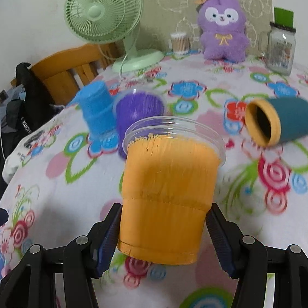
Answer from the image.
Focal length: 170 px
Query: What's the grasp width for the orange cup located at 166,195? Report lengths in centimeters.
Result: 5.6 centimeters
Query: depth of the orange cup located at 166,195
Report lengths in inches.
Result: 3.4 inches
